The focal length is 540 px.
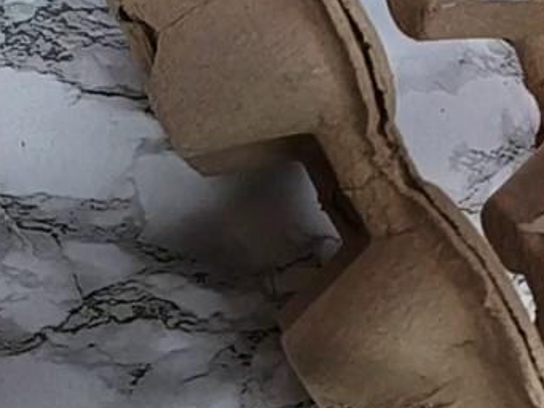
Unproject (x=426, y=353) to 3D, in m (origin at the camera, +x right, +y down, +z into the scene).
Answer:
(0.032, 0.031, 0.106)

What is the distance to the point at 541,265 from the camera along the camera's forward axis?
10.5 cm

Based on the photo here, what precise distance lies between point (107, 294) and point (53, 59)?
78mm

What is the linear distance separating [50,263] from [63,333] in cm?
2.0

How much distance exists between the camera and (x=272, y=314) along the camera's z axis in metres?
0.175

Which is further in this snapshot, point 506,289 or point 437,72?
point 437,72

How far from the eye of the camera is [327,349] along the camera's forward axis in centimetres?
11.6

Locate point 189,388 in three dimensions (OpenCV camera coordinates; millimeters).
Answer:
(-26, 54, 154)

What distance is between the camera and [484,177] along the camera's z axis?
0.252 metres

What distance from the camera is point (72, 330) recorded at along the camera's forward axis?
144mm

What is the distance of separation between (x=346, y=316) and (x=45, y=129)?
0.356ft

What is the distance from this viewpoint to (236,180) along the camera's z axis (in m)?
0.185

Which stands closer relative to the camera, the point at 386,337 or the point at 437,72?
the point at 386,337

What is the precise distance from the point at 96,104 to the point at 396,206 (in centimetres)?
10.6

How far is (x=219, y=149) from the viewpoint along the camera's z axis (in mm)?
127

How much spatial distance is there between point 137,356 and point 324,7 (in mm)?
107

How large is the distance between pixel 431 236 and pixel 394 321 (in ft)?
0.063

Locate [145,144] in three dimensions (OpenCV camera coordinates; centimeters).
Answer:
(-4.1, -2.0, 17.3)

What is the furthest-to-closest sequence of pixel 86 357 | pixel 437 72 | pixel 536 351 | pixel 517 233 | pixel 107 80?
pixel 437 72 > pixel 107 80 > pixel 86 357 > pixel 517 233 > pixel 536 351

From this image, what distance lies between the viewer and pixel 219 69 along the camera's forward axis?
0.383 feet

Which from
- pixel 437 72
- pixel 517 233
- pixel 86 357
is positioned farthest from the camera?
pixel 437 72

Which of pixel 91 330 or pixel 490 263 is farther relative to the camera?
pixel 91 330

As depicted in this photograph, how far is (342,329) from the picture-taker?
11.5cm
